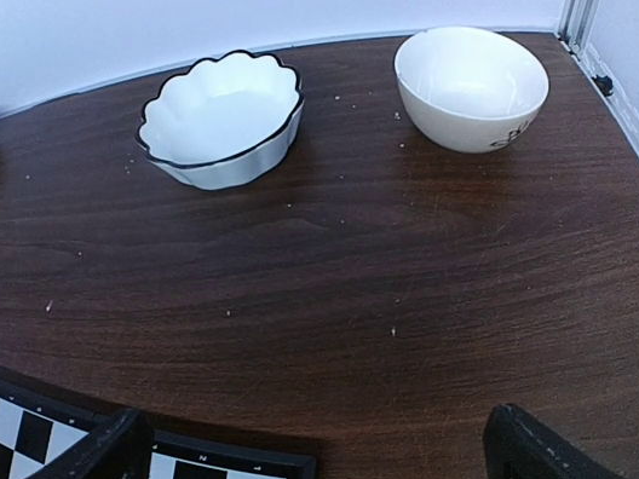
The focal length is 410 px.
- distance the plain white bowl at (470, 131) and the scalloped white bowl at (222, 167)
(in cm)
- Around 17.3 centimetres.
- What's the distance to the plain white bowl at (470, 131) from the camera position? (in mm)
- Around 253 millimetres.
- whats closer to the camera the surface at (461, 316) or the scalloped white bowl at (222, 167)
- The surface at (461, 316).
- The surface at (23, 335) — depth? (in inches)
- Around 10.6 inches.
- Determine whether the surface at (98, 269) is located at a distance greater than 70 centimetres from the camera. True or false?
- False.
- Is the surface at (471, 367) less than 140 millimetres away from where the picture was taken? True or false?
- False.
